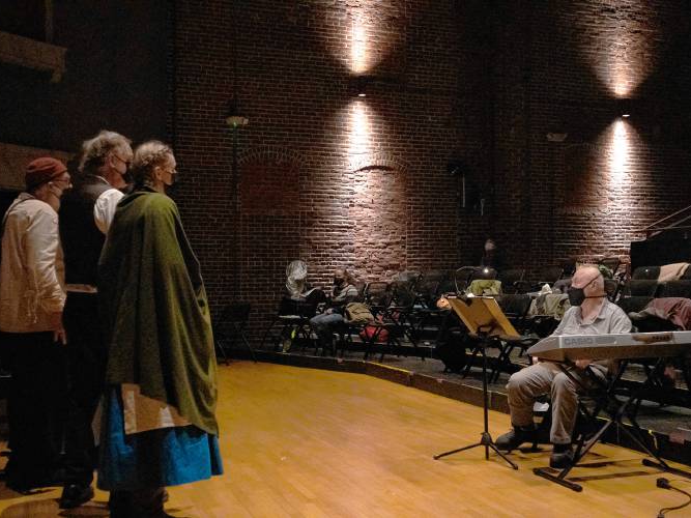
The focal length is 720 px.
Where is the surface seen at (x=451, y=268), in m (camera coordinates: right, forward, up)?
(1.65, 11.16, -0.15)

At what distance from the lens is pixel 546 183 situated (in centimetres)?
1126

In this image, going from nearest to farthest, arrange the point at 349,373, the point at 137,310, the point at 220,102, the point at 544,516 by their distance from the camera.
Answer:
the point at 137,310 → the point at 544,516 → the point at 349,373 → the point at 220,102

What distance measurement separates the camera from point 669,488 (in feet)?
11.6

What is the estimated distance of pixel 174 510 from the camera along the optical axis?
3.20 metres

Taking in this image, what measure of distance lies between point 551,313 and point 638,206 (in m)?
5.98

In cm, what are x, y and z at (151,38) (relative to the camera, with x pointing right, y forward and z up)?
(-258, 960, 294)

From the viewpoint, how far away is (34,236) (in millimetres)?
3268

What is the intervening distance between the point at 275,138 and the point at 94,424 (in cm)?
755

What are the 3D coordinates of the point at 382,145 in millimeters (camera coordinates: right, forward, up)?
(568, 10899, 1725)

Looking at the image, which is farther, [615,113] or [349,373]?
[615,113]

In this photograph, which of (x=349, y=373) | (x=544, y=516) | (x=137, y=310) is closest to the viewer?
(x=137, y=310)

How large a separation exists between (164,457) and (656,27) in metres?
12.2

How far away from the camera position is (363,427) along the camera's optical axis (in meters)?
5.03

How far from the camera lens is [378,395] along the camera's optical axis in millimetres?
6426

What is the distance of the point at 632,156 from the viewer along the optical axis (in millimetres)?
11827

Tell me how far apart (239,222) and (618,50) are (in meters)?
6.93

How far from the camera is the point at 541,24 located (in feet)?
37.1

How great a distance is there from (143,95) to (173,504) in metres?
7.20

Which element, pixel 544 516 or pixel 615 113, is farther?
pixel 615 113

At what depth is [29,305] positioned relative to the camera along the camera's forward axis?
3304 millimetres

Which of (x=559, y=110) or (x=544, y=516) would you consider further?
(x=559, y=110)

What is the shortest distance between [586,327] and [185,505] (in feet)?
8.22
